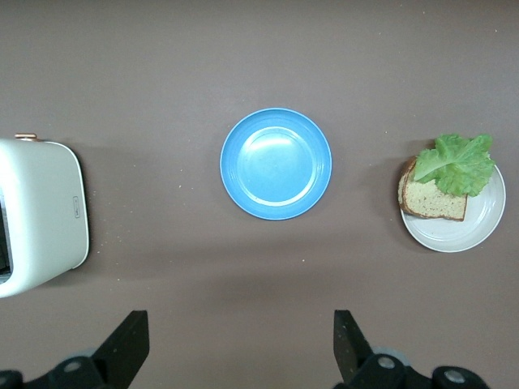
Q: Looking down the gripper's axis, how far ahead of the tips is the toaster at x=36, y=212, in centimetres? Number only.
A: 27.7
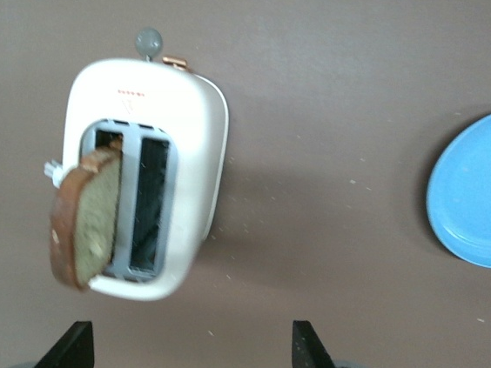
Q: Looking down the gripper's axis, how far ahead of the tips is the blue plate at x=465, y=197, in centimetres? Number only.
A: 25.5
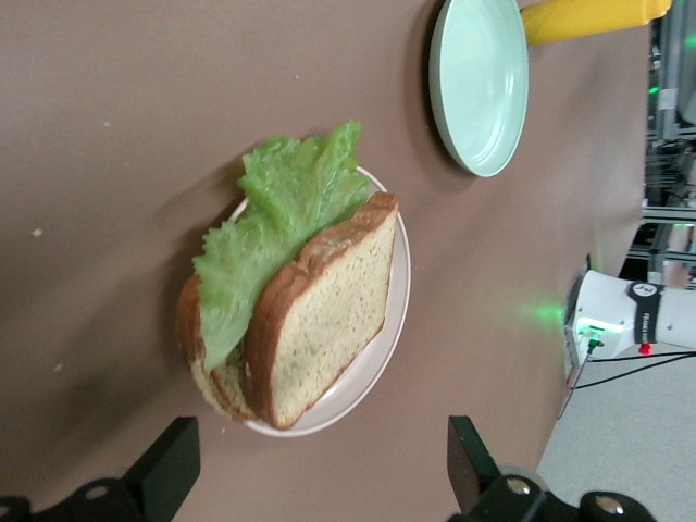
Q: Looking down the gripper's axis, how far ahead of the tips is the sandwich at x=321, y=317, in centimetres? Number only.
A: 8.5
